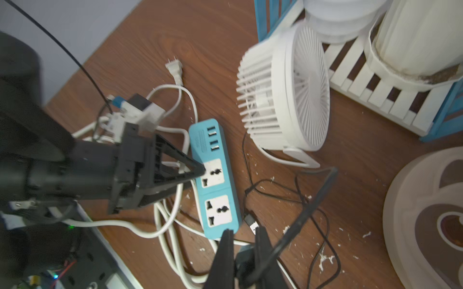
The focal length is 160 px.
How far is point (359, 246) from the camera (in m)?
0.21
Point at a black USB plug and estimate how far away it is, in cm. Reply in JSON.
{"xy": [250, 220], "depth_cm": 23.7}
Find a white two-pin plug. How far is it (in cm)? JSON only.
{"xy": [174, 68], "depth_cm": 31.0}
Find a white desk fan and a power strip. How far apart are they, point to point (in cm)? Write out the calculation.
White desk fan: pixel (295, 85), depth ≈ 15.1 cm
Power strip: pixel (215, 174), depth ≈ 23.2 cm
Offset across the image ≈ 12.4 cm
Depth offset = 23.2 - 15.1 = 8.1 cm
Distance = √(offset across the image² + depth offset²) = √(12.4² + 8.1²) = 14.8 cm
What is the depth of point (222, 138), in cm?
25.0
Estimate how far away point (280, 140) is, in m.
0.17
